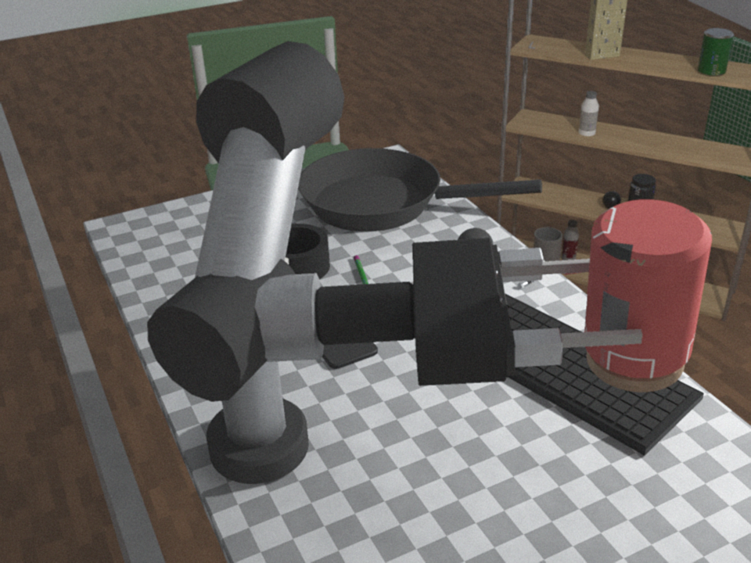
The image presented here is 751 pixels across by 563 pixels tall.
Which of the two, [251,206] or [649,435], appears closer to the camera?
[251,206]

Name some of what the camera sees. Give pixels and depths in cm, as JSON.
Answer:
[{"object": "pan", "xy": [385, 188], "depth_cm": 149.5}]

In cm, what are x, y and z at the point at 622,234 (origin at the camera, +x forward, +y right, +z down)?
(60.7, 17.5, -3.3)

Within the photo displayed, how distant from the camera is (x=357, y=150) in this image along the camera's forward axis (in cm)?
153.4

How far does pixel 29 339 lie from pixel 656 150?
1971mm

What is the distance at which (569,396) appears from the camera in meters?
1.02

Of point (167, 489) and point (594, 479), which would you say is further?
point (167, 489)

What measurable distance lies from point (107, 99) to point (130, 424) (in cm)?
240.4

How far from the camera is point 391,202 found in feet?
4.78

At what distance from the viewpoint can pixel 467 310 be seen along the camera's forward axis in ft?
2.04

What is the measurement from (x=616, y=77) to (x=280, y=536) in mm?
3862

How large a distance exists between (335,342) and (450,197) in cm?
78.3

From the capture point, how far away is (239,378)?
2.057 feet

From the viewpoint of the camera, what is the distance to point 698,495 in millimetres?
915

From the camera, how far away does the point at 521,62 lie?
448.9 centimetres

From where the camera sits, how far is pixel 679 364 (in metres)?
0.65

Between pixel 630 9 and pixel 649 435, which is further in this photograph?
pixel 630 9

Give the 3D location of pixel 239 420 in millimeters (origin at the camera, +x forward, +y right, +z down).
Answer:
(922, -146, 149)
